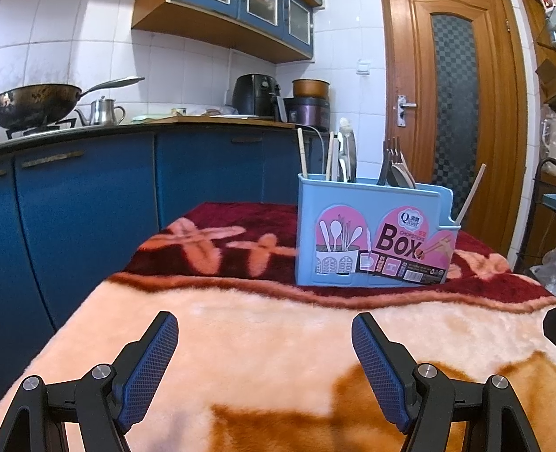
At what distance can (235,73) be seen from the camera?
4.728 feet

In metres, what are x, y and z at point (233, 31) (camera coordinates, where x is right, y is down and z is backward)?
(-0.206, -0.971, -1.091)

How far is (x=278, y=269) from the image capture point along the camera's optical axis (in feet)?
1.001

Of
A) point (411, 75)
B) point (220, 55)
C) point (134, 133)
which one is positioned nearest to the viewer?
point (134, 133)

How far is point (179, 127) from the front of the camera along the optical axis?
0.699 meters

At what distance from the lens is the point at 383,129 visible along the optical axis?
1457 millimetres

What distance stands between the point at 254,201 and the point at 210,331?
878mm

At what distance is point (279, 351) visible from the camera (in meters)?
0.179

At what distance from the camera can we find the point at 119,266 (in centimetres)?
63.0

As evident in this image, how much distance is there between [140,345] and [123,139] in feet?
2.120

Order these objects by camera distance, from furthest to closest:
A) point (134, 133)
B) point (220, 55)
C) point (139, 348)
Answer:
point (220, 55)
point (134, 133)
point (139, 348)

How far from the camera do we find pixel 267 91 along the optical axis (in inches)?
48.63

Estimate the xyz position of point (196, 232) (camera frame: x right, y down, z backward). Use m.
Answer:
(-0.122, 0.009, -0.400)

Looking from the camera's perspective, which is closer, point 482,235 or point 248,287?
point 248,287

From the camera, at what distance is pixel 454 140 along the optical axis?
119.8 centimetres

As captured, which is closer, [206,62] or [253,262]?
[253,262]

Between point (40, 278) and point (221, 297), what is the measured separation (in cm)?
53.6

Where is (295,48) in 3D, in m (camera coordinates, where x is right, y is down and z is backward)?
(0.114, -1.060, -1.378)

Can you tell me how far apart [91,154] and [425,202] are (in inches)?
25.62

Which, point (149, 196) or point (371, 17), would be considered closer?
point (149, 196)

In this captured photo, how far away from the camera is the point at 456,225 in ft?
0.897

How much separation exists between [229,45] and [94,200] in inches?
49.16

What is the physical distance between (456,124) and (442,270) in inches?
52.11
